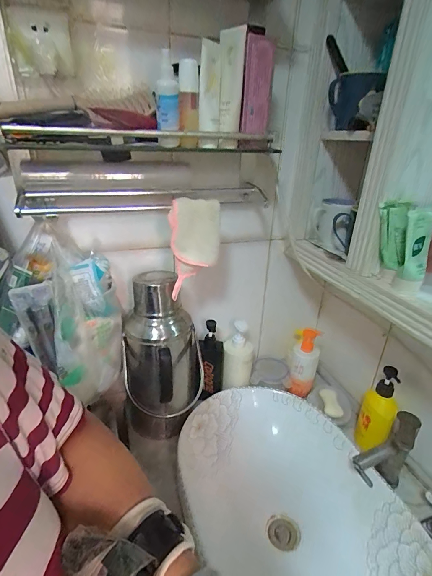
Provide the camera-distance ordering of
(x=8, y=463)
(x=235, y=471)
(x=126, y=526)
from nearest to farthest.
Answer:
(x=8, y=463) → (x=126, y=526) → (x=235, y=471)

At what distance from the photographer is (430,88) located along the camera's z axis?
515 mm

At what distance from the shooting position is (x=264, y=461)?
77.4cm

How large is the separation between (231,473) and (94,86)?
858 mm

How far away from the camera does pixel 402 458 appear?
67.9 cm

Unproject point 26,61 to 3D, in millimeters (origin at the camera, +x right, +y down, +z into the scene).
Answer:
(-310, -370, 528)

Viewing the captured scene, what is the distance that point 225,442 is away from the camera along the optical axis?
31.75 inches

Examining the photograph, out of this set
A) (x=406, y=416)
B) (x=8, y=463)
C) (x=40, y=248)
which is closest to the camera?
(x=8, y=463)

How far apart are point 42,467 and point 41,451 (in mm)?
17

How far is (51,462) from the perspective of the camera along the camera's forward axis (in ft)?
1.000

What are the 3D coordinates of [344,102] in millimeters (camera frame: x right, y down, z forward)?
(257, -372, 648)

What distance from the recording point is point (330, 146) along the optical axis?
2.438 feet

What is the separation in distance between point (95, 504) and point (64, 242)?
0.458 meters

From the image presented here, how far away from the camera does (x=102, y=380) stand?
664 millimetres

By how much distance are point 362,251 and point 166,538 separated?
0.575 m

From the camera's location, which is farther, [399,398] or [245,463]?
[245,463]

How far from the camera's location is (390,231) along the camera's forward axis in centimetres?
56.1

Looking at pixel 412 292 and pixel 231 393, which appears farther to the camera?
pixel 231 393

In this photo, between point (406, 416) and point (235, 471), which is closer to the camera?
point (406, 416)

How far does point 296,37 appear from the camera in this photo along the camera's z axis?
2.244 ft

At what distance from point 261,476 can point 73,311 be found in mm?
566

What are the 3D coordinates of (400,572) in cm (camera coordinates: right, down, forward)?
(31.9, 49.4, 56.0)

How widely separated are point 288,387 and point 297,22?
2.887 ft
